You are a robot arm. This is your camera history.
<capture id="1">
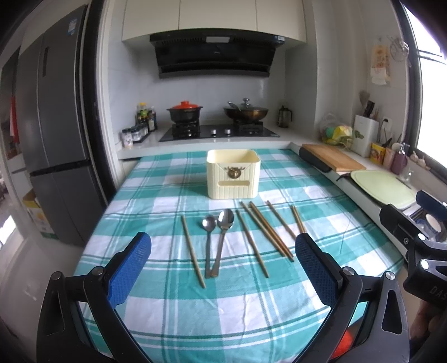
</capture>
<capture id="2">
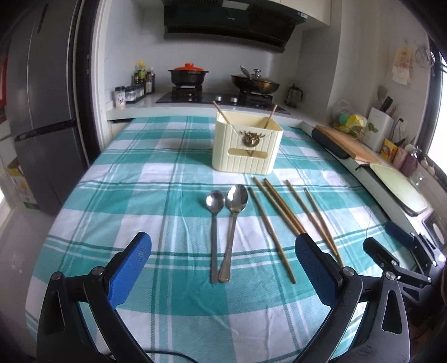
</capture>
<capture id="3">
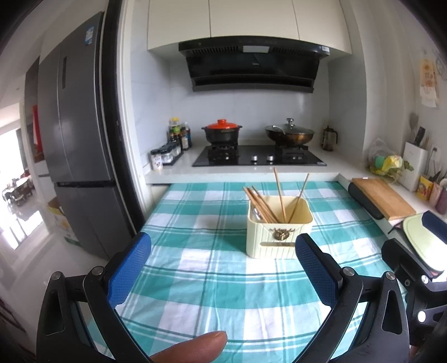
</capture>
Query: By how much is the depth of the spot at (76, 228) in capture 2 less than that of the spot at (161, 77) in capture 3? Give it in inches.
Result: 28.8 inches
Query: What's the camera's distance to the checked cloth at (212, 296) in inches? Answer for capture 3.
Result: approximately 13.1 inches
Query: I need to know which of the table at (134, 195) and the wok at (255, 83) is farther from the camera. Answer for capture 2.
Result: the wok
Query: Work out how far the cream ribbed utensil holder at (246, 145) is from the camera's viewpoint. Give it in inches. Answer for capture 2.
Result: approximately 15.3 inches
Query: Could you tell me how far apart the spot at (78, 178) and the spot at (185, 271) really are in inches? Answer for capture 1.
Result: approximately 39.6 inches
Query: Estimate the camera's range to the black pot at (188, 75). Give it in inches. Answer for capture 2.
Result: approximately 32.4 inches
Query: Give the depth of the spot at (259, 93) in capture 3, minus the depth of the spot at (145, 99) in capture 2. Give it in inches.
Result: 10.9 inches
